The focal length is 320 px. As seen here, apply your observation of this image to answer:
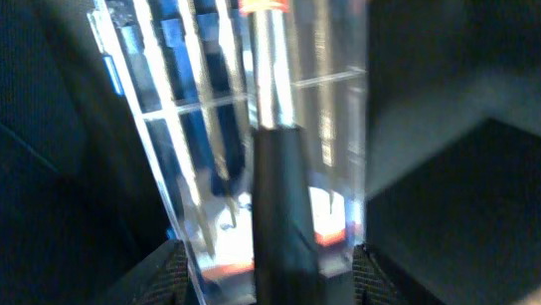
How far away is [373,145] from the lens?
0.509 ft

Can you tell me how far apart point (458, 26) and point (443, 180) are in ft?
0.230

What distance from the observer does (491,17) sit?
0.130 meters

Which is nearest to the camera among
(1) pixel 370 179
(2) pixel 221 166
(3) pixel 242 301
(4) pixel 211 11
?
(4) pixel 211 11

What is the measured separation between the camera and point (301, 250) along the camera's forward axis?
0.087 meters

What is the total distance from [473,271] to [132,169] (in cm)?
13.5

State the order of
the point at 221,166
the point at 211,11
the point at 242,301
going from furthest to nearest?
the point at 242,301, the point at 221,166, the point at 211,11

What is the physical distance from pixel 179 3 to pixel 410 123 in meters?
0.119

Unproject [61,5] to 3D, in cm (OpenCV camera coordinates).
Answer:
(-6.4, -4.5, 9.8)

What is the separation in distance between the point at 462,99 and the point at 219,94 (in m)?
0.126

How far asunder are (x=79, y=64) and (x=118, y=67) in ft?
0.106

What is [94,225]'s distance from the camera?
0.118 m

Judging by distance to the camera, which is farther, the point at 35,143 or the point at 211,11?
the point at 35,143

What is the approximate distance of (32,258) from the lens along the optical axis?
87 millimetres

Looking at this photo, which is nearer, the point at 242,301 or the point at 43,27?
the point at 43,27

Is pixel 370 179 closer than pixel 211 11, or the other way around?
pixel 211 11

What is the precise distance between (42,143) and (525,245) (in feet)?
0.580

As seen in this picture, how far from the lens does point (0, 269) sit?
0.078 m

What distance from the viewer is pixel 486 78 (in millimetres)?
152

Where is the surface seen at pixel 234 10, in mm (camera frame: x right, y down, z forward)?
(-10, -38, 86)

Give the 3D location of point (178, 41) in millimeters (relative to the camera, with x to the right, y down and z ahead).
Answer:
(-25, -30, 87)

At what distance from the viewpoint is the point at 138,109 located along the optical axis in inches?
3.55

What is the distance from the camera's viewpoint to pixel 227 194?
113 mm
